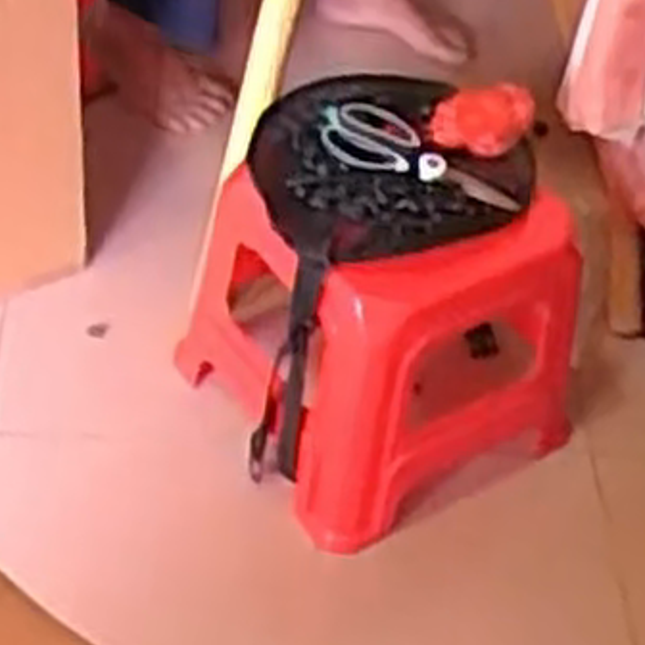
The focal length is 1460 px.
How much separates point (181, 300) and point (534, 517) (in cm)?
44.4

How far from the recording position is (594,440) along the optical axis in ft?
4.930

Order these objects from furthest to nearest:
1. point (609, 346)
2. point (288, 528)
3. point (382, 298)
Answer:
1. point (609, 346)
2. point (288, 528)
3. point (382, 298)

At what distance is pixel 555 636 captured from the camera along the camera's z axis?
4.449ft

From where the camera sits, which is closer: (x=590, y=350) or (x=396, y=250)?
(x=396, y=250)

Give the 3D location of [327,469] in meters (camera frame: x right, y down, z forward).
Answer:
(0.005, 0.138, 1.379)

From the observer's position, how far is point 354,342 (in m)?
1.295

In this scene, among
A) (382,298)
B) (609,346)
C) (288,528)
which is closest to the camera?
(382,298)

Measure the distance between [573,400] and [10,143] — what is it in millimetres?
656

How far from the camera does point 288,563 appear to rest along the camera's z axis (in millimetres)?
1427

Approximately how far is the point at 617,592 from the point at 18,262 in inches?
29.25

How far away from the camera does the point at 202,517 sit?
145.9 cm

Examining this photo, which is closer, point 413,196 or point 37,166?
point 413,196

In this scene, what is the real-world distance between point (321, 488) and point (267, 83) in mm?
409

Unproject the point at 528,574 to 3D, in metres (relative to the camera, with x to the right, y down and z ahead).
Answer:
(0.200, 0.244, 1.421)

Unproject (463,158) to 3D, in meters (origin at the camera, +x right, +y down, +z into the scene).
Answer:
(0.135, -0.157, 1.389)

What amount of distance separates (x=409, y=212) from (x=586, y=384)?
351 millimetres

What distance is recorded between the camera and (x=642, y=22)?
4.300 feet

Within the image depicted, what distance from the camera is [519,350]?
63.79 inches

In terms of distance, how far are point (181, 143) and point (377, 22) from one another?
363 millimetres

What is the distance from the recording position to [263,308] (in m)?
1.550

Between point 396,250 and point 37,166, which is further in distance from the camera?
point 37,166

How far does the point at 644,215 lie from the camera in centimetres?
147.6
